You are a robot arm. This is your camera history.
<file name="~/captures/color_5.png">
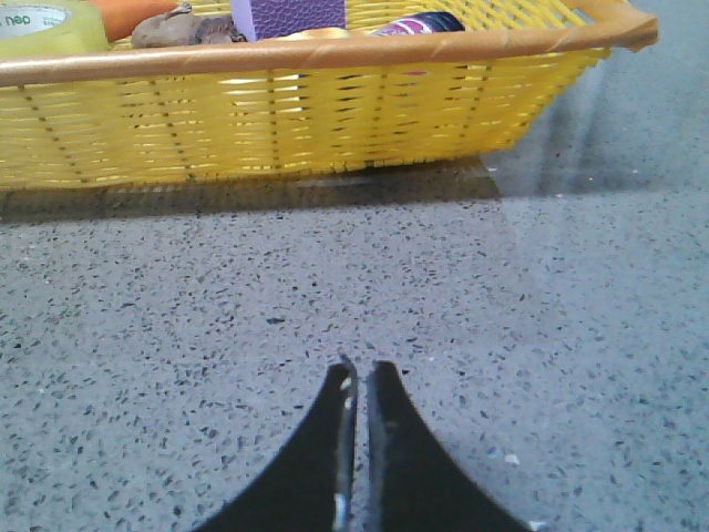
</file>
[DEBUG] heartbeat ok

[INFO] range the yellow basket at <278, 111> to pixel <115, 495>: 0.142 m
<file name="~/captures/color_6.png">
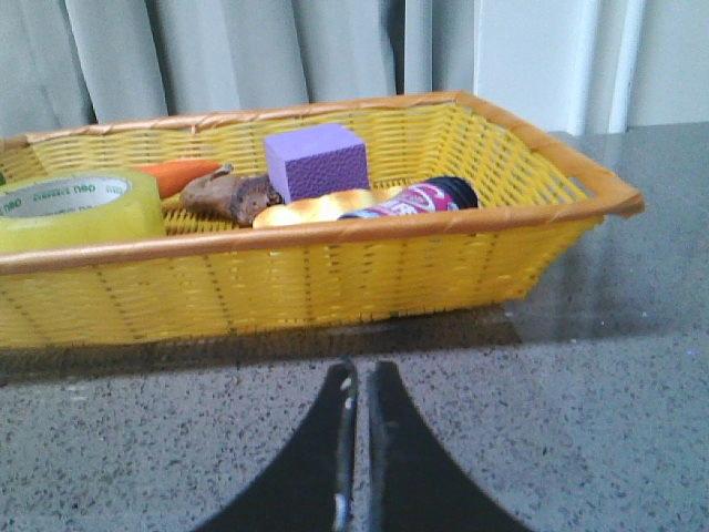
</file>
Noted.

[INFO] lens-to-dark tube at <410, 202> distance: 0.289 m
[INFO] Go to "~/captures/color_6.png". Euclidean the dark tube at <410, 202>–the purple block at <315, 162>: 0.100 m
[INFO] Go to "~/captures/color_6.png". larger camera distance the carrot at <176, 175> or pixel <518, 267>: the carrot at <176, 175>
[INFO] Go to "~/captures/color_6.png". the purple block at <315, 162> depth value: 0.365 m
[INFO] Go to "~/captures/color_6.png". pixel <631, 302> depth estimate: 0.300 m
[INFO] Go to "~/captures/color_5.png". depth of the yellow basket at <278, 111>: 0.214 m
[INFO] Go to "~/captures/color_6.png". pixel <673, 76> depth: 0.617 m
